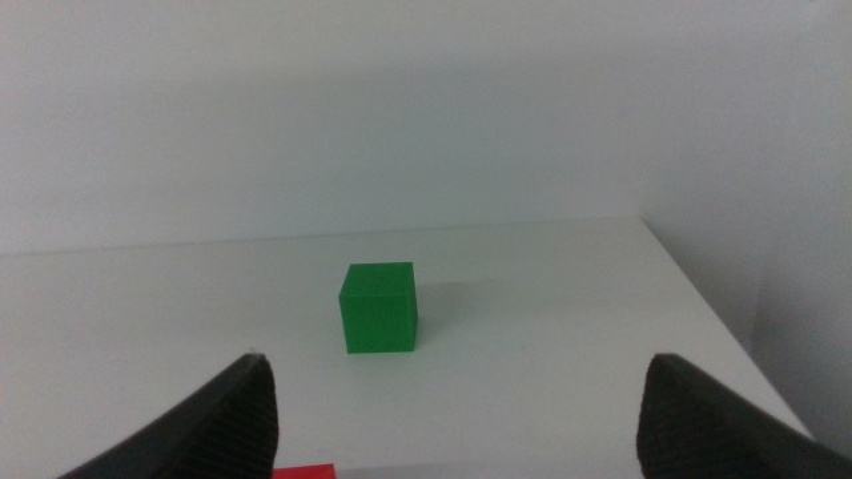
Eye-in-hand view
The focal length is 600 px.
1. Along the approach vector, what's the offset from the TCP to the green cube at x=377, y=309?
11.4 inches
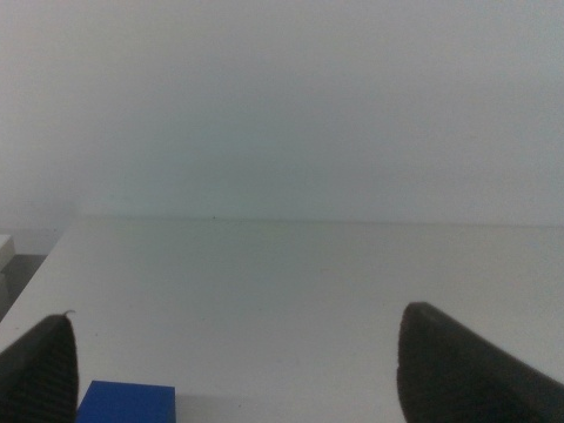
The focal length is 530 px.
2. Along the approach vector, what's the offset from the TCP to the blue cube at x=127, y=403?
5.5 inches
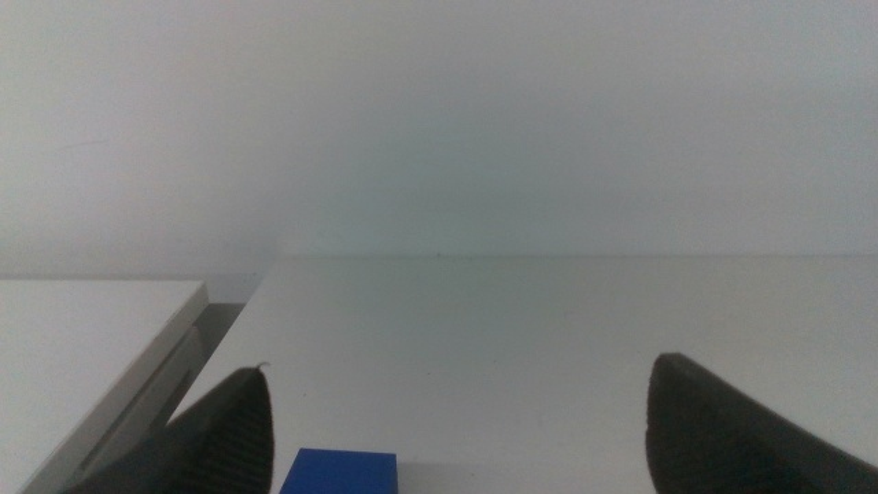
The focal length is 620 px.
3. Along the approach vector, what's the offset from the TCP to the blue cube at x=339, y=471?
5.6 inches
